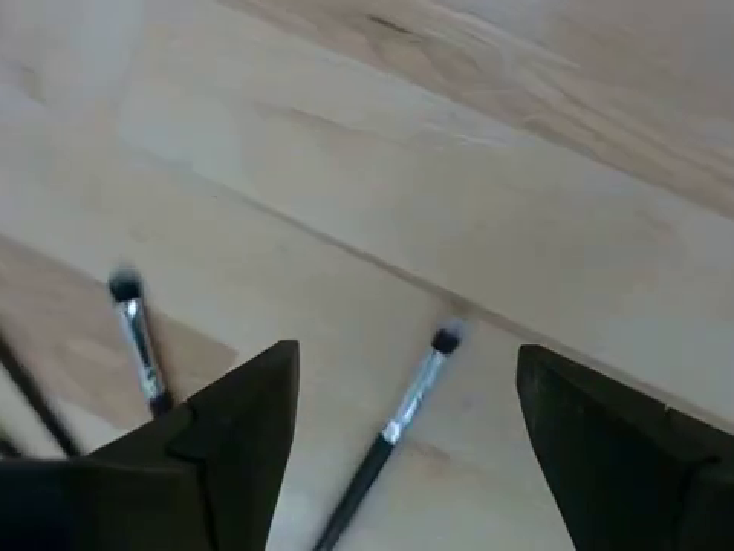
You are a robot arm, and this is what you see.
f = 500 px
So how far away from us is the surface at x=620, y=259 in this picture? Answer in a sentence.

The surface at x=620, y=259 lies at roughly 121mm from the camera.

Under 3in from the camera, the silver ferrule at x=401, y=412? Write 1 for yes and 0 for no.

0

